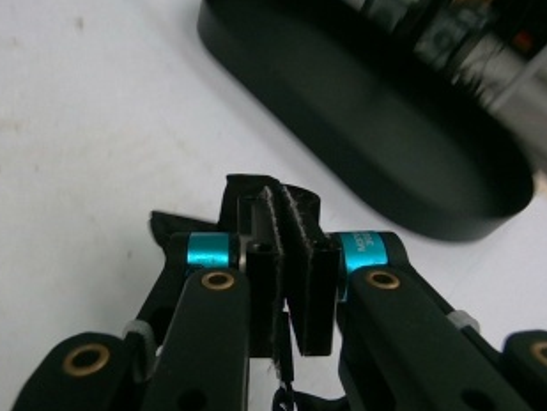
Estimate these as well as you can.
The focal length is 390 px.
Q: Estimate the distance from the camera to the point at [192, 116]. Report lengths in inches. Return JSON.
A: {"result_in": 9.8}
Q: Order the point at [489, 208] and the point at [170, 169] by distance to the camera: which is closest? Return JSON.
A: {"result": "point at [170, 169]"}
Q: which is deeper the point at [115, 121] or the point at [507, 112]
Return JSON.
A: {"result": "point at [507, 112]"}
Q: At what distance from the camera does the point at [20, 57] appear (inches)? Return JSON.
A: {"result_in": 8.9}
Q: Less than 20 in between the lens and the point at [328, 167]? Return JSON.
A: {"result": true}
